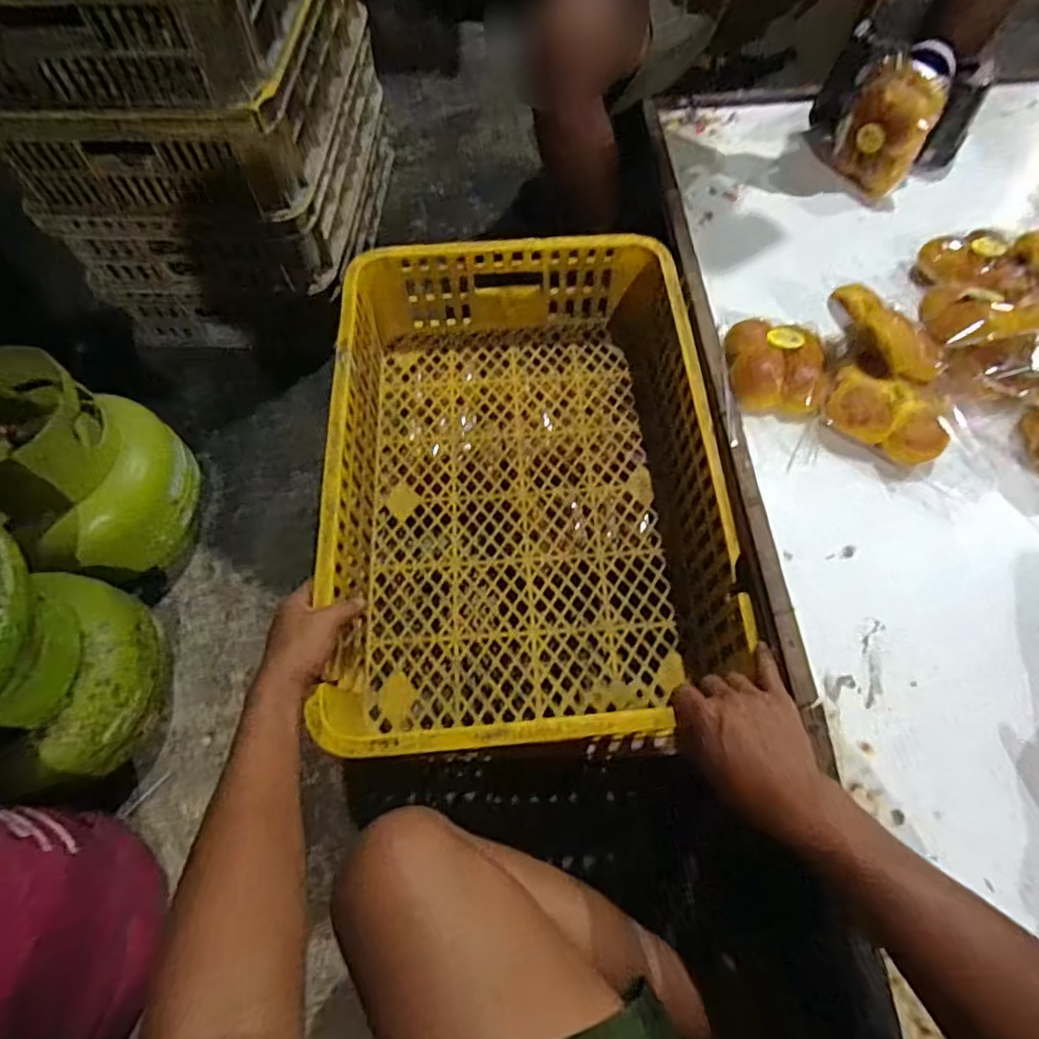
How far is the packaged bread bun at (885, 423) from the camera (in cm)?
62.2
